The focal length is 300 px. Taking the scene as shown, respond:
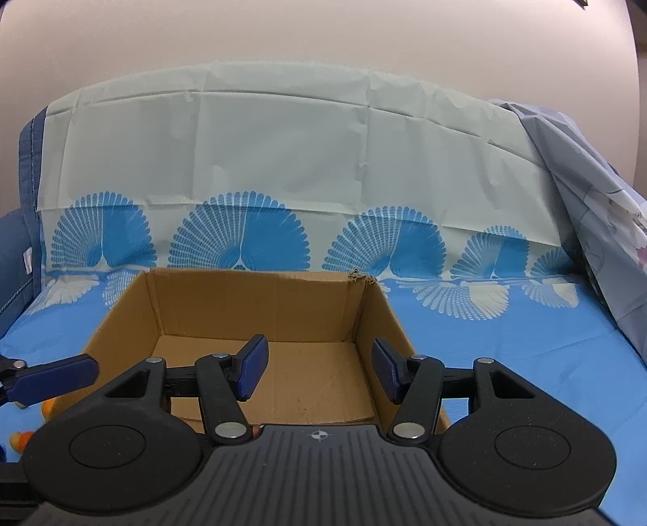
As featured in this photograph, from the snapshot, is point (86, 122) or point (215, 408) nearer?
point (215, 408)

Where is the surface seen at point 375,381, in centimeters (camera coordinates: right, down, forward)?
(6.1, 12.1, 31.7)

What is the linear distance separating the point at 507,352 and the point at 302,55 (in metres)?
0.756

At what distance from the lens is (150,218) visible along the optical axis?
504 millimetres

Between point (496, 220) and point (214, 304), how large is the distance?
639 millimetres

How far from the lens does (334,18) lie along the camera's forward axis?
54.9 cm

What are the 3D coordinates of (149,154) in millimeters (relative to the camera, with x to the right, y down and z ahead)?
(-324, -223, 475)

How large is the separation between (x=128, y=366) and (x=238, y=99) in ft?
1.567

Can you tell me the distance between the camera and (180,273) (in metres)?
0.330

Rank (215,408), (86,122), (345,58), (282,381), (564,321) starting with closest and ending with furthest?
(215,408), (282,381), (86,122), (564,321), (345,58)

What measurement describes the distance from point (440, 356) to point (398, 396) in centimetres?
38.1

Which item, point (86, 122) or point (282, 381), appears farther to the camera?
point (86, 122)

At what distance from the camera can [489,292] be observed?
1.941ft

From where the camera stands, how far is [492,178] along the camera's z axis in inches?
23.84

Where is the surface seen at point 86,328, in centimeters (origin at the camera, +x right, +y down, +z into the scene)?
(-38.6, 9.4, 38.4)

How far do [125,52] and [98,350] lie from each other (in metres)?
0.743

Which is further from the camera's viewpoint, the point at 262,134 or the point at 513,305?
the point at 513,305

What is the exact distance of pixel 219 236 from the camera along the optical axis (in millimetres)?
540

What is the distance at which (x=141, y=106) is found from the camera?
446 millimetres

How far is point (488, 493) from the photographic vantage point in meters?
0.036

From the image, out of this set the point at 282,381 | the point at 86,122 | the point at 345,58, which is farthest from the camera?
the point at 345,58

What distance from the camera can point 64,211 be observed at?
1.458 feet

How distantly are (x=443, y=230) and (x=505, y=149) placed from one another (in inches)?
11.29
